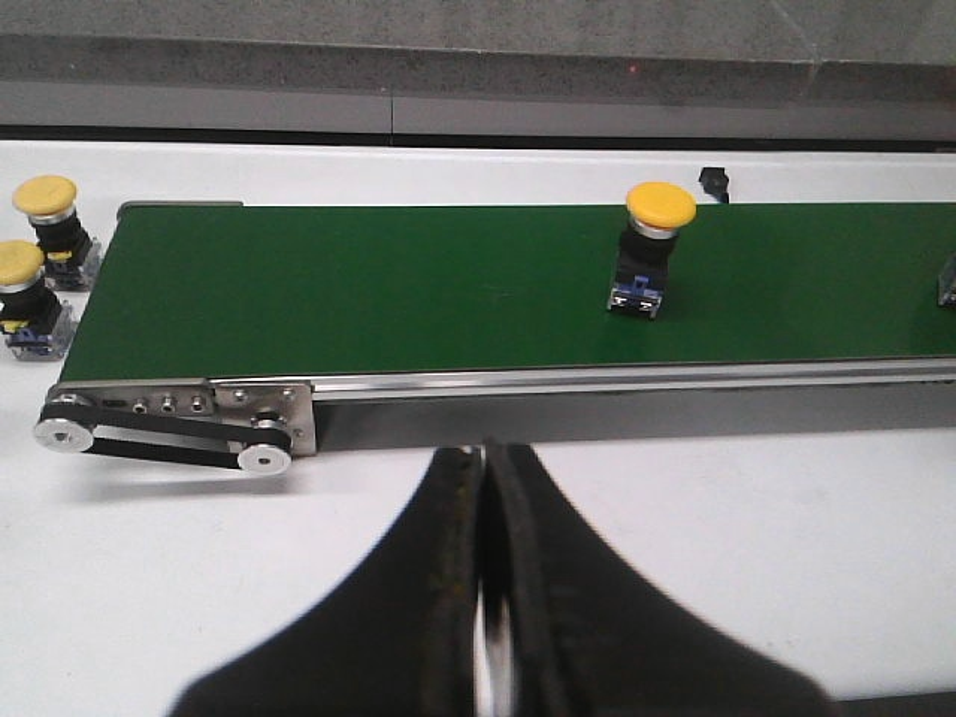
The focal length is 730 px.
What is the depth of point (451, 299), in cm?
44.0
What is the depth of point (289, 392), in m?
0.39
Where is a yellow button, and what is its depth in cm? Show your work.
Position in the image: (662, 205)
Endpoints: (628, 206), (695, 206)
Span in pixels = 695 - 628 = 67 px
Physical span: about 3.7 cm
Distance = focal length * physical span / span in pixels = 730 * 3.7 / 67 = 40.3 cm
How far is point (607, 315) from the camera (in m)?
0.44
